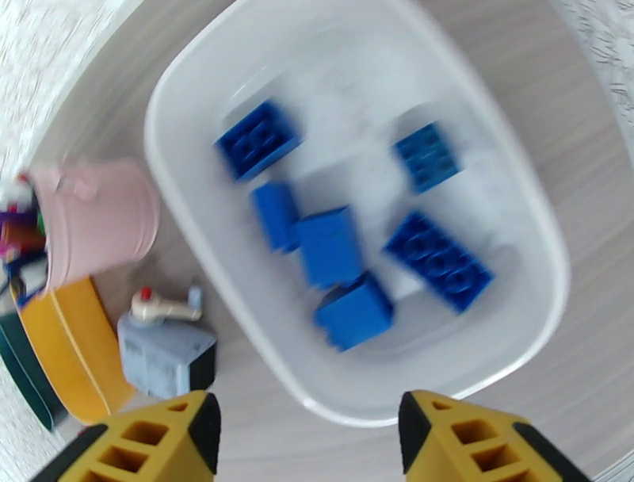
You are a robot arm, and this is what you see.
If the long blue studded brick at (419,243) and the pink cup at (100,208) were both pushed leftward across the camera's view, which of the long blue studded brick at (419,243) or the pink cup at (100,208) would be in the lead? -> the pink cup
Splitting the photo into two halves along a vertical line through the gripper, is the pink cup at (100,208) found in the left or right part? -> left
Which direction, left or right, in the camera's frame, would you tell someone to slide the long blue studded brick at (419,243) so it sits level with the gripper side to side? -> left
